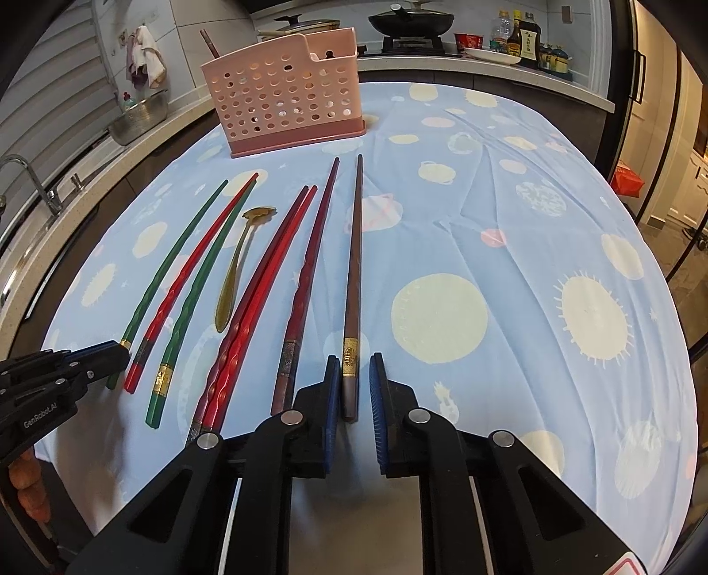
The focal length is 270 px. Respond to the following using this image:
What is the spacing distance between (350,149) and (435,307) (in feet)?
0.695

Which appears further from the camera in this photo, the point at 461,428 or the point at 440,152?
the point at 440,152

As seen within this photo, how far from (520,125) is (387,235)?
35.2 centimetres

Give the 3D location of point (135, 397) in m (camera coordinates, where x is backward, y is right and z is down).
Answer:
(-0.124, -0.142, 0.065)

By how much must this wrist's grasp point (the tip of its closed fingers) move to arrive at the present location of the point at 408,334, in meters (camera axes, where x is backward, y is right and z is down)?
(-0.005, 0.025, -0.018)

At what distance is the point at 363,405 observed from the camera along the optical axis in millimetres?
116

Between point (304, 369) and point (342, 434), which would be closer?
point (342, 434)

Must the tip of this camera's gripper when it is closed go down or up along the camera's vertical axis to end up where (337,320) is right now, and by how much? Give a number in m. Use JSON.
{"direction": "up", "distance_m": 0.025}

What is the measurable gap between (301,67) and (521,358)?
0.332 m

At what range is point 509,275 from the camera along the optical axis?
0.480 ft

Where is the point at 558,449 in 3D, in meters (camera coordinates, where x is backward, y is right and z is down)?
(-0.086, 0.093, 0.070)

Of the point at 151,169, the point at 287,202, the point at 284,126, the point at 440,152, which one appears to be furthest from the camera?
the point at 151,169

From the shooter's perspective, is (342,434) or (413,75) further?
(413,75)

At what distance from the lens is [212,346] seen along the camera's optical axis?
14.2 centimetres

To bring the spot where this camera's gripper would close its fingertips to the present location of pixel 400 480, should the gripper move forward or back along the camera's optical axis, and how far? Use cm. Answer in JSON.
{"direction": "back", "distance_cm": 3.6}

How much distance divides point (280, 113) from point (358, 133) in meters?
0.099

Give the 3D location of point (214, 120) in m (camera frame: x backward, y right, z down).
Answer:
(-0.665, -0.459, -0.574)

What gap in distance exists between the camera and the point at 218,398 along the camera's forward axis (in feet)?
0.398

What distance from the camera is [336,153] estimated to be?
26.4cm

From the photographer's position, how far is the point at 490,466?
59 millimetres

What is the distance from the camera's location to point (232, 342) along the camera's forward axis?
141mm

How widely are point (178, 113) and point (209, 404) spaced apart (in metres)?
0.909

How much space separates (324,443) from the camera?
71 millimetres

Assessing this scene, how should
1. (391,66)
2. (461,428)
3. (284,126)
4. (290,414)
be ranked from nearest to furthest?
1. (290,414)
2. (461,428)
3. (284,126)
4. (391,66)

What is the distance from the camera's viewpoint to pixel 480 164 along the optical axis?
0.226 metres

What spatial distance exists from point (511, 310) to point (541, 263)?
49mm

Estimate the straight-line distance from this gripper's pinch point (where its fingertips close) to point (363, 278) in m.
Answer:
0.055
